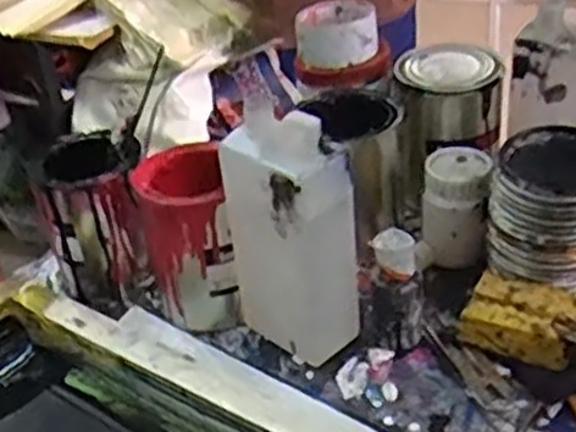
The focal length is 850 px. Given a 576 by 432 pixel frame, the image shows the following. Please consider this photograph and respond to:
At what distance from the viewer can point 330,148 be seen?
0.65m

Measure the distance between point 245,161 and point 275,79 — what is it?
224 millimetres

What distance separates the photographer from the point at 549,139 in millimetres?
771

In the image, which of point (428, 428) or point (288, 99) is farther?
point (288, 99)

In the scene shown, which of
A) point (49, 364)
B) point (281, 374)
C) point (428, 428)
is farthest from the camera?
point (49, 364)

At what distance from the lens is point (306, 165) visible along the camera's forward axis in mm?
637

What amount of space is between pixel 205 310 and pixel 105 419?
0.457 feet

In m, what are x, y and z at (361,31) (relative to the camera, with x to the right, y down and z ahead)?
(0.076, -0.190, 0.890)

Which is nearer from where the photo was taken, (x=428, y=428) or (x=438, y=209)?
(x=428, y=428)

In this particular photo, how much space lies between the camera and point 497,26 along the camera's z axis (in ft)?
7.53

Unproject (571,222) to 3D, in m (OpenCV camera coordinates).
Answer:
(0.236, 0.006, 0.710)

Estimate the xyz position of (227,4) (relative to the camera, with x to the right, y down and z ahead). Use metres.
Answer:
(-0.122, -0.425, 1.742)

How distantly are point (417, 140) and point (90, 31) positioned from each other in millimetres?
1078

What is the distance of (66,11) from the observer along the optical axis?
1.79 metres

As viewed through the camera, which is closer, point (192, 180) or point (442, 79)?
point (192, 180)

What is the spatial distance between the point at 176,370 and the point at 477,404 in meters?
0.25

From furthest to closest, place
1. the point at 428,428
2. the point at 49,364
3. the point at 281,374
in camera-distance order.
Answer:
1. the point at 49,364
2. the point at 281,374
3. the point at 428,428

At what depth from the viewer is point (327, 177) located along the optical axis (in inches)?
25.55

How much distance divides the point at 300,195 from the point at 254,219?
69 millimetres

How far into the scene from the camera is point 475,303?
2.405 feet

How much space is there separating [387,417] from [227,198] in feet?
0.73

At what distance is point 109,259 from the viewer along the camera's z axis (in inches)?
33.12

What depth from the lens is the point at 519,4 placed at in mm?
2228
